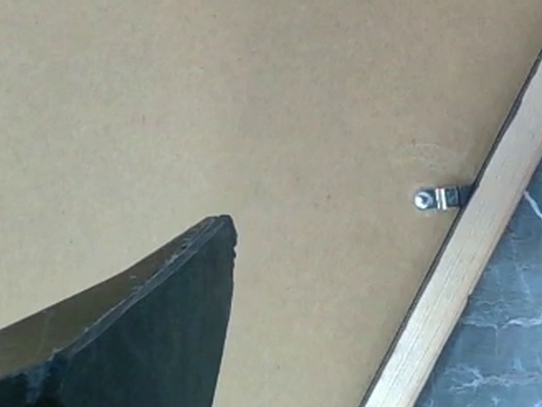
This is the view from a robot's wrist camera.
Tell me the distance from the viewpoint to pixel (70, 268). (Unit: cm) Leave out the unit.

29.3

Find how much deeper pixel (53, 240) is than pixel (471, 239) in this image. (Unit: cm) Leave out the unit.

4.0

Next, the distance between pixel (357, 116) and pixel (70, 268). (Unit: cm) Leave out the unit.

12.5

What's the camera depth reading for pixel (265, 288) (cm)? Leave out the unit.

27.7

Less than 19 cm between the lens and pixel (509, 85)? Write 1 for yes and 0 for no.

0

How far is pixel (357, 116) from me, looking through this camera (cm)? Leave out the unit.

26.0

